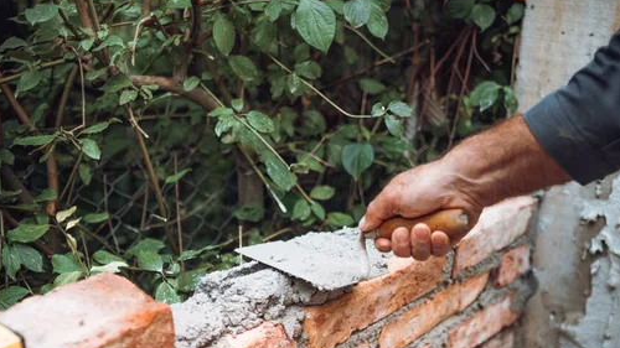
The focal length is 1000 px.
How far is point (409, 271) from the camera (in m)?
1.117
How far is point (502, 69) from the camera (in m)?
1.335
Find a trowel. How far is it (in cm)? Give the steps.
Position in the image: (345, 250)
Edge pixels: (238, 253), (469, 221)
Size in the image = √((469 − 238)² + (253 − 221)²) = 233 px
Physical size ≈ 24.3 cm
Depth = focal length × physical size / size in the image = 1000 × 24.3 / 233 = 104.3 cm
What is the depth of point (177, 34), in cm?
118.8
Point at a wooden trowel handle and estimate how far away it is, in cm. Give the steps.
Position in the image: (434, 223)
Edge pixels: (377, 228), (469, 222)
Size in the image = √((469 − 377)² + (228 − 222)²) = 92 px
Physical size ≈ 9.6 cm
Depth = focal length × physical size / size in the image = 1000 × 9.6 / 92 = 104.3 cm
